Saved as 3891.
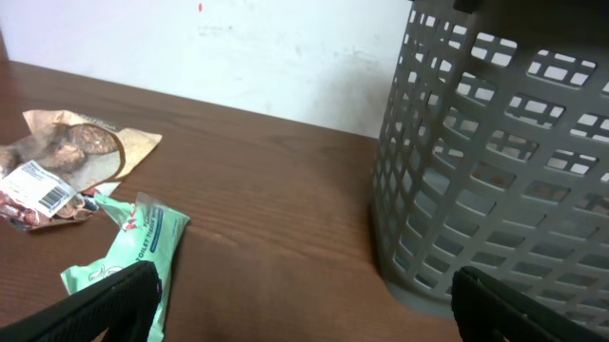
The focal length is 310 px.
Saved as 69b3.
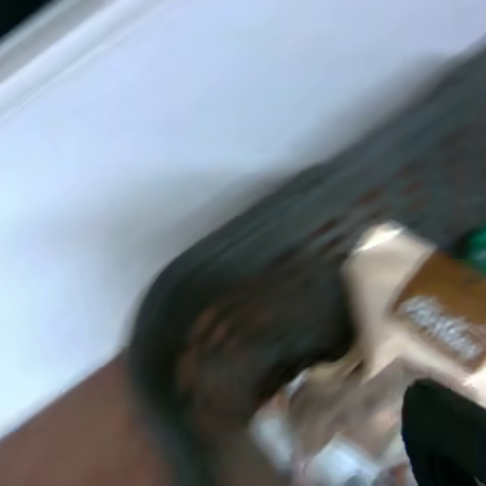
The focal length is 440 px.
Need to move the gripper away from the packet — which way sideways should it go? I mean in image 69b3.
left

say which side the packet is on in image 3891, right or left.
left

